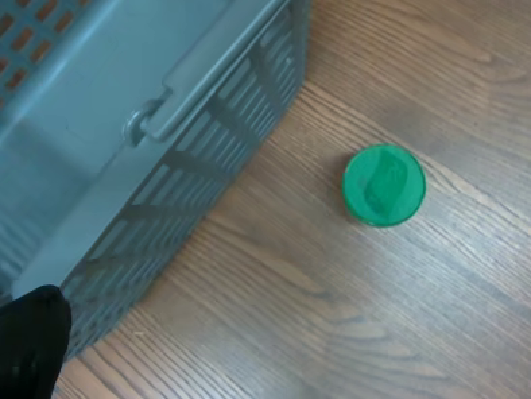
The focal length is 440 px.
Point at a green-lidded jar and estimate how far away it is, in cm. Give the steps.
Position in the image: (384, 185)
Opposite edges: (341, 185), (426, 185)
Size in pixels = 426 − 341 = 85 px
Actual size ≈ 6.7 cm
Distance from the camera = focal length × actual size ÷ size in pixels = 440 × 6.7 ÷ 85 = 34.7 cm
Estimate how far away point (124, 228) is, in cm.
23.7
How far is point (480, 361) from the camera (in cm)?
39.4
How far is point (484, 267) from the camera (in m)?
0.407
